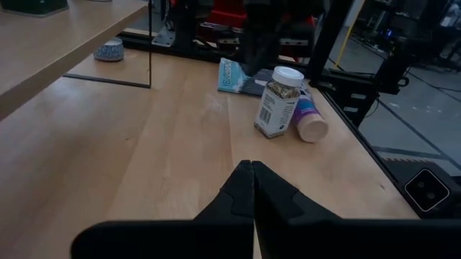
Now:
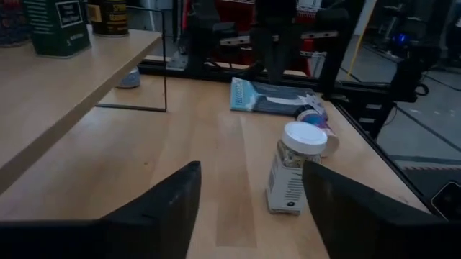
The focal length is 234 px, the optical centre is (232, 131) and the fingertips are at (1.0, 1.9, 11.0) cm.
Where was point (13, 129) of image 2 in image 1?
out of view
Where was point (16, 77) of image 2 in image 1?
out of view
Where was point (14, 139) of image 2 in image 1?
out of view
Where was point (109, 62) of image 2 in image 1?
[88, 25]
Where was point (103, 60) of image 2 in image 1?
[82, 22]
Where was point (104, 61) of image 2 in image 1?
[83, 24]
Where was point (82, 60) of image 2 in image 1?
[58, 20]
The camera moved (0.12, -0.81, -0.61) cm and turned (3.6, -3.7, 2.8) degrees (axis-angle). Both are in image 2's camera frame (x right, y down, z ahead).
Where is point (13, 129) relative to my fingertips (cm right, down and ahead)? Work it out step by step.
Same point in image 1: out of view, so can't triangulate
Depth ≈ 12.7 cm
Right of the camera = (x − centre x) × depth ÷ focal length = (13 − 232) × 12.7 ÷ 234 = -11.9 cm
Down from the camera = (y − centre y) × depth ÷ focal length = (129 − 131) × 12.7 ÷ 234 = -0.1 cm
Offset = (right, down, depth) − fingertips = (-11.9, -0.1, 12.7) − (1.0, 1.9, 11.0) = (-12.9, -2.0, 1.7) cm
If I closed now, would that point be between the fingertips? no
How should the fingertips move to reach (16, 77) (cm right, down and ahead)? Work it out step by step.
Same point in image 1: out of view, so can't triangulate
Depth ≈ 18.1 cm
Right of the camera ≈ -16.9 cm
Down from the camera ≈ -4.3 cm
Offset = (right, down, depth) − fingertips = (-16.9, -4.3, 18.1) − (1.0, 1.9, 11.0) = (-17.9, -6.2, 7.1) cm
If I closed now, would that point be between the fingertips? no
